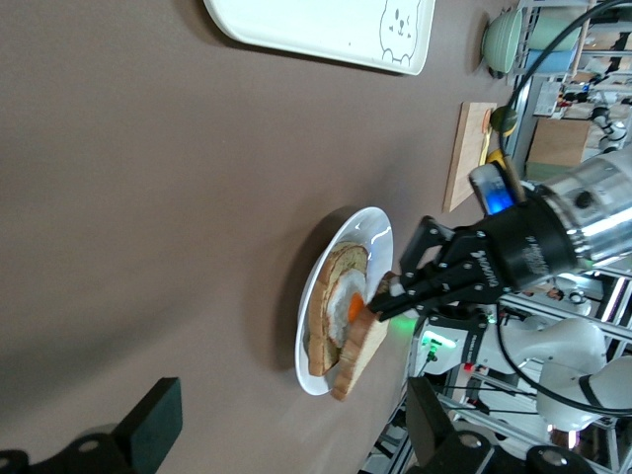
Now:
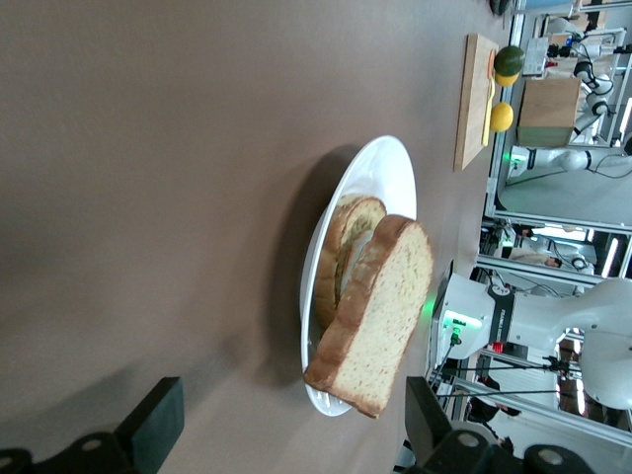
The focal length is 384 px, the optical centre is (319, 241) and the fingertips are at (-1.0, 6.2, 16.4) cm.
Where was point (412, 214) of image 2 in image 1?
[389, 262]
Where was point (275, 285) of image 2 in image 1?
[282, 302]
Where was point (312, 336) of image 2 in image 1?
[303, 338]
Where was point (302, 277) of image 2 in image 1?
[301, 297]
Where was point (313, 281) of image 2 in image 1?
[308, 301]
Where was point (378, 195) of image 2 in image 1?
[362, 244]
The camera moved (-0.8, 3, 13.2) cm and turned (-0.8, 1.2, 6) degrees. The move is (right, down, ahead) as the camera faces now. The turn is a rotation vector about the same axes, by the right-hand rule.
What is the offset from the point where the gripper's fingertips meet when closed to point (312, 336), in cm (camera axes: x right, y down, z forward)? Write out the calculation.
In image 1: (303, 338)
Lens distortion: small
With the camera's turn undone = (303, 338) rotated by (0.8, -1.2, -6) degrees = (305, 334)
Shift in x = 305 - 312 = -7 px, too small to triangulate
Depth ≈ 28.0 cm
Right of the camera = (x - centre x) * depth / focal length = (312 - 319) * 28.0 / 384 = -0.5 cm
Down from the camera = (y - centre y) * depth / focal length = (336 - 241) * 28.0 / 384 = 6.9 cm
Offset = (right, down, depth) - fingertips = (-0.5, 6.9, 28.0) - (-1.0, 6.2, 16.4) = (0.5, 0.7, 11.6) cm
Between the fingers? no
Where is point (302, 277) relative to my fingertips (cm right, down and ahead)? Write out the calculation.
In image 1: (301, 297)
Lens distortion: small, but the shift is too small to rely on once the turn is undone
Depth ≈ 24.9 cm
Right of the camera = (x - centre x) * depth / focal length = (302 - 319) * 24.9 / 384 = -1.1 cm
Down from the camera = (y - centre y) * depth / focal length = (277 - 241) * 24.9 / 384 = 2.3 cm
Offset = (right, down, depth) - fingertips = (-1.1, 2.3, 24.9) - (-1.0, 6.2, 16.4) = (-0.1, -3.9, 8.5) cm
Between the fingers? no
